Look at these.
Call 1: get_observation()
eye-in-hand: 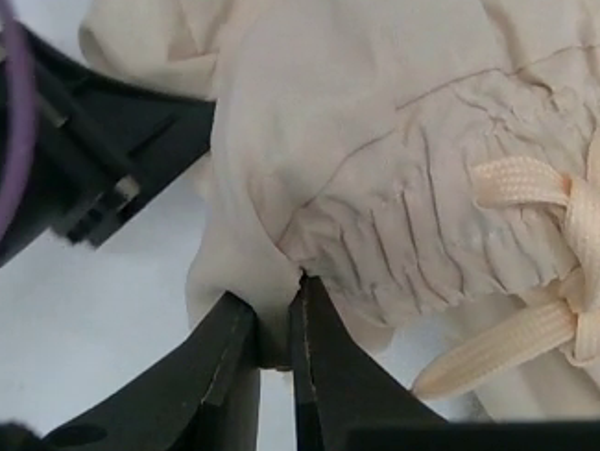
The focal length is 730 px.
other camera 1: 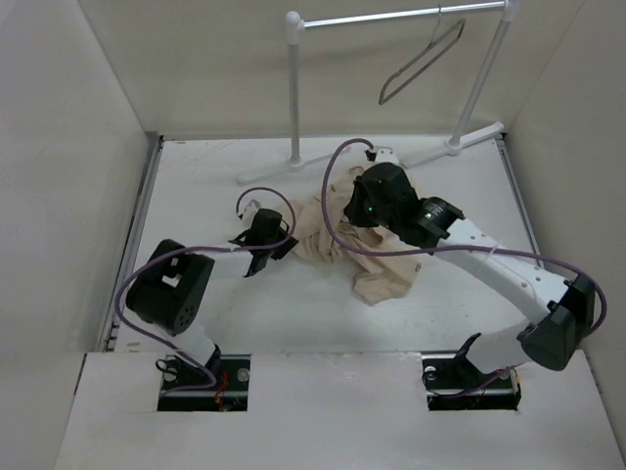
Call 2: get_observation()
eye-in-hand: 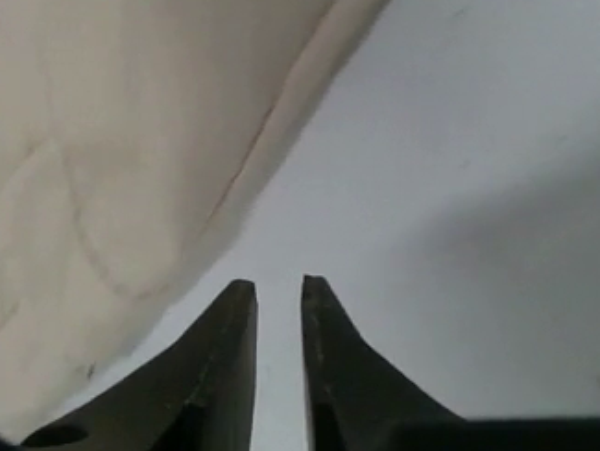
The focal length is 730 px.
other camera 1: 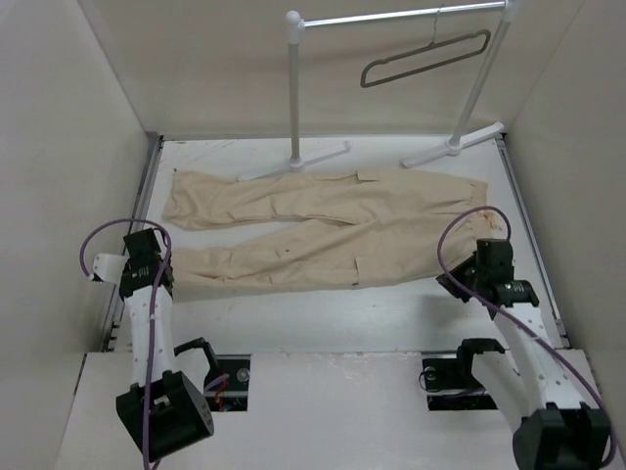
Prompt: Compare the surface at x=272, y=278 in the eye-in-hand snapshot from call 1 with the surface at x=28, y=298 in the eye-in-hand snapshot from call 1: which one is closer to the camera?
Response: That's the surface at x=272, y=278 in the eye-in-hand snapshot from call 1.

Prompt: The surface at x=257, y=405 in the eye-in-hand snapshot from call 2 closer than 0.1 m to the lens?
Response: nope

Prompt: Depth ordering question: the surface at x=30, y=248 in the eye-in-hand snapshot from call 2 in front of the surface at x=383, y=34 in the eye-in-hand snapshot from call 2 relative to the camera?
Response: nope

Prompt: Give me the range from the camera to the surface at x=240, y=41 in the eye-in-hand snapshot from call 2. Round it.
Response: Depth: 0.21 m.

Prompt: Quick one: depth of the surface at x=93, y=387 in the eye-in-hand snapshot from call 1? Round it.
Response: It's 0.43 m away.

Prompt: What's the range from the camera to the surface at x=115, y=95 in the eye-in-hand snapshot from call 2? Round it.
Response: About 0.25 m.

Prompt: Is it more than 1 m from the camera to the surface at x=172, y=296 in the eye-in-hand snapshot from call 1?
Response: nope

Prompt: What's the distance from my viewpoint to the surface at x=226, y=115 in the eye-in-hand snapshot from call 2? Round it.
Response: The camera is 0.23 m from the surface at x=226, y=115 in the eye-in-hand snapshot from call 2.

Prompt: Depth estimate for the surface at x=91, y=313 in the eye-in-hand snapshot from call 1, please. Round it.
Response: About 0.43 m from the camera.

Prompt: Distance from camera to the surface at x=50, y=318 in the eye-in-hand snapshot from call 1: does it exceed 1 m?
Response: nope

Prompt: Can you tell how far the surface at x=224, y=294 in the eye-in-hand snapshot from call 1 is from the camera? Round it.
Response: 0.13 m.

